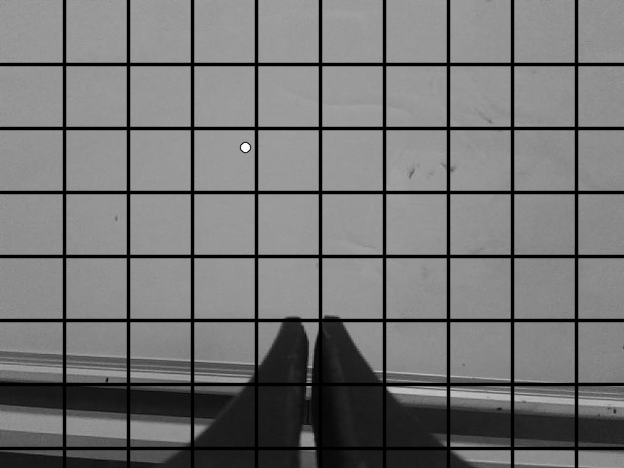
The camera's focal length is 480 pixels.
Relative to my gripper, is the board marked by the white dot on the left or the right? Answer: Left.
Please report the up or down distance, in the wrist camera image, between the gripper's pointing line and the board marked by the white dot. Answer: Up by 2.1 cm.
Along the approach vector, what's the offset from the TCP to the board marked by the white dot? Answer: About 13.0 cm.
